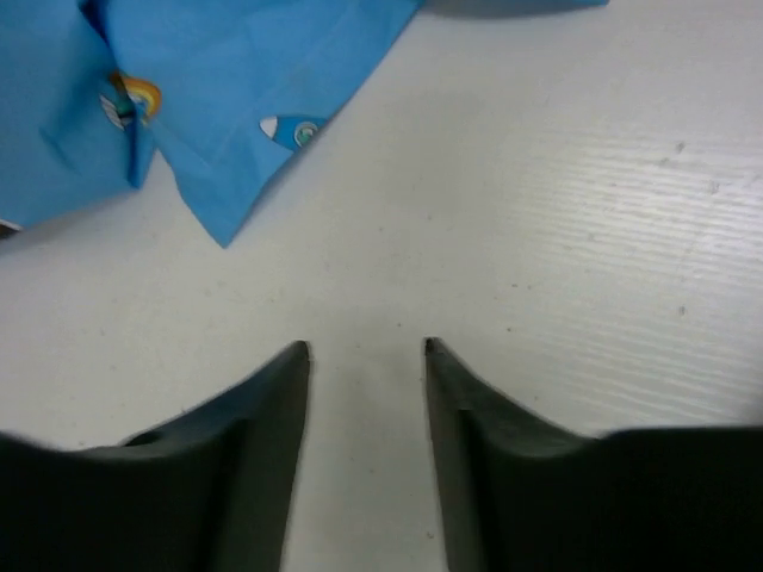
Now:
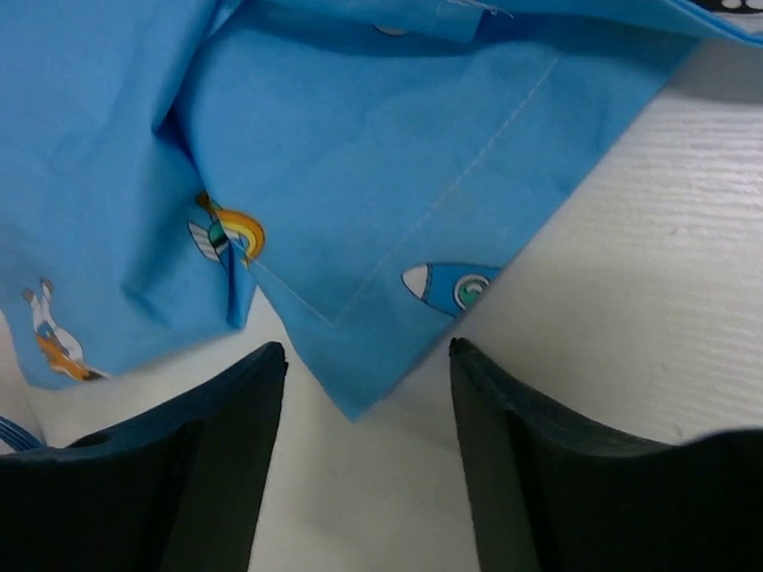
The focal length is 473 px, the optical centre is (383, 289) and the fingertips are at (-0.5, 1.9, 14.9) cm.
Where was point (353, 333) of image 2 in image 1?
[222, 169]
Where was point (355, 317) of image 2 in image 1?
[225, 156]
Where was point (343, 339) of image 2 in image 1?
[218, 177]
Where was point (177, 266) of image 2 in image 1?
[87, 125]
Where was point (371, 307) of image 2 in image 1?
[236, 147]
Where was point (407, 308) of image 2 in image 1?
[261, 146]
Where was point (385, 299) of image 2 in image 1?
[247, 140]
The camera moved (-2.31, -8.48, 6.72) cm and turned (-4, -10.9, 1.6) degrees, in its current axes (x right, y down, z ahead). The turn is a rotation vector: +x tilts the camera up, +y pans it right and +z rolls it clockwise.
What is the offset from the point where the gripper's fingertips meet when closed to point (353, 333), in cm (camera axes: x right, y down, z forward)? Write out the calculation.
In image 1: (222, 169)
Lens distortion: small
Corrected for the turn = (222, 169) rotated by (4, 10.9, -1.6) degrees = (312, 143)
Shift in y = 143 - 333 = -190 px
Pixels from centre = 143 - 289 = -146 px
Depth = (focal length × move down - pixels from centre × move ahead) / shift = (473 × (-8.48) - (-146) × 6.72) / (-190) = (-4011.04 - (-981.12)) / (-190) = -3029.92 / (-190) = 15.9 cm
Right of the camera = (x - centre x) × depth / focal length = (353 - 383) × 15.9 / 473 = -1.0 cm
Down from the camera = (y - centre y) × depth / focal length = (333 - 289) × 15.9 / 473 = 1.5 cm
Offset = (right, down, depth) - fingertips = (-1.0, 1.5, 15.9) - (-0.5, 1.9, 14.9) = (-0.5, -0.4, 1.0) cm
If I closed now, would that point be between the fingertips? maybe
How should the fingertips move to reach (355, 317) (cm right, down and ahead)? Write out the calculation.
In image 1: (225, 156)
Lens distortion: small
Corrected for the turn = (225, 156) rotated by (4, 10.9, -1.6) degrees = (314, 130)
Shift in y = 130 - 317 = -187 px
Pixels from centre = 130 - 289 = -159 px
Depth = (focal length × move down - pixels from centre × move ahead) / shift = (473 × (-8.48) - (-159) × 6.72) / (-187) = (-4011.04 - (-1068.48)) / (-187) = -2942.56 / (-187) = 15.7 cm
Right of the camera = (x - centre x) × depth / focal length = (355 - 383) × 15.7 / 473 = -0.9 cm
Down from the camera = (y - centre y) × depth / focal length = (317 - 289) × 15.7 / 473 = 0.9 cm
Offset = (right, down, depth) - fingertips = (-0.9, 0.9, 15.7) - (-0.5, 1.9, 14.9) = (-0.4, -1.0, 0.8) cm
If I closed now, would that point be between the fingertips? maybe
